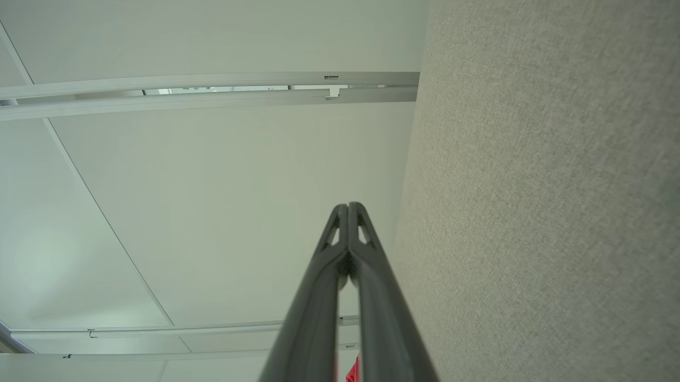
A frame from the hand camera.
Question: Does this frame include the pale wall rails? Return JSON.
Answer: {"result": true}

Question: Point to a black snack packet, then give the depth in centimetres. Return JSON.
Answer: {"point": null, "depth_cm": null}

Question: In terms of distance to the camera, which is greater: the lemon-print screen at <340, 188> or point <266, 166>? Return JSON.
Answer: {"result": null}

